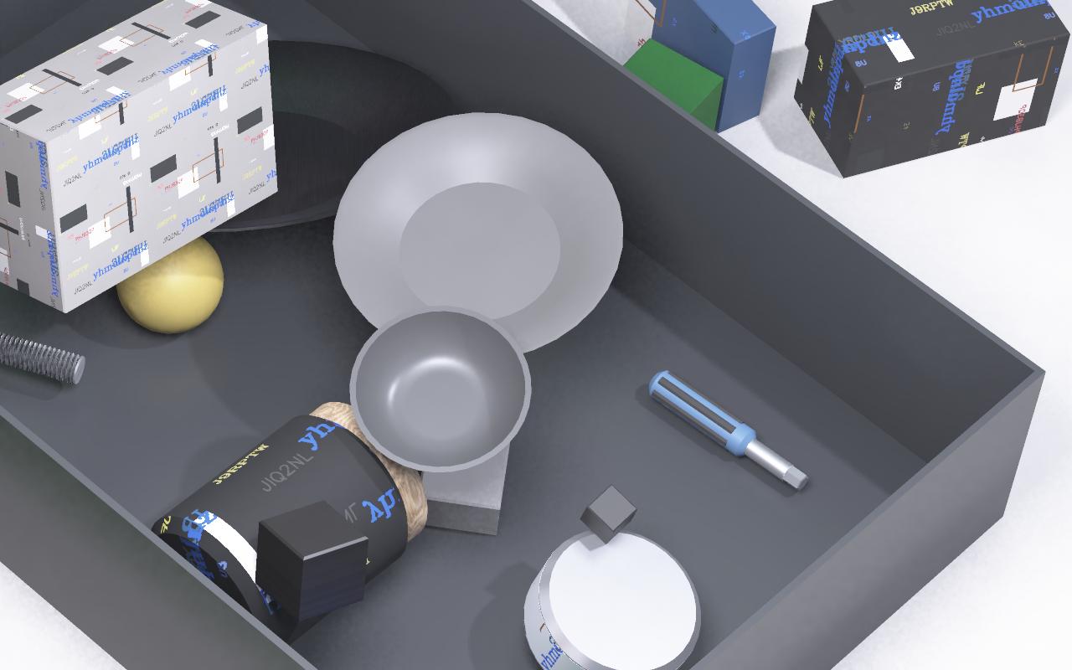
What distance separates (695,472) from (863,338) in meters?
0.11

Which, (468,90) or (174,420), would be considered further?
(468,90)

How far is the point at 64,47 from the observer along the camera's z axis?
2266 mm

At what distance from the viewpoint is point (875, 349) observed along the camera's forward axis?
6.910 ft

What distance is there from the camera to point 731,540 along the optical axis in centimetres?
208.4

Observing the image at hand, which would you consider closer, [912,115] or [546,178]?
[546,178]

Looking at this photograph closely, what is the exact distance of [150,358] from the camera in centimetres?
212.6

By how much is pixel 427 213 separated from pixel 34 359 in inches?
8.57

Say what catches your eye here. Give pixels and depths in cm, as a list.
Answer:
- cube (608, 513): 199.8 cm
- plate (481, 226): 208.4 cm

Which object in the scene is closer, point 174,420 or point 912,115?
point 174,420

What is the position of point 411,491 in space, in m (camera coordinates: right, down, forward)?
(-0.062, 0.078, 2.002)

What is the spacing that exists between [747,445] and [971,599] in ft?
0.47

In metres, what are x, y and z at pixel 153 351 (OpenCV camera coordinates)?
(-0.203, 0.009, 2.130)

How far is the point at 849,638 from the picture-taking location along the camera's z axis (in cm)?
203.3

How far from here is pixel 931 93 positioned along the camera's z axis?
2233 millimetres

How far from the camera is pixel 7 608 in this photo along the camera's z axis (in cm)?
201.7

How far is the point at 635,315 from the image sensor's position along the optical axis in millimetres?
2177

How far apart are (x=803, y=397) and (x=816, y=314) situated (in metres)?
0.05
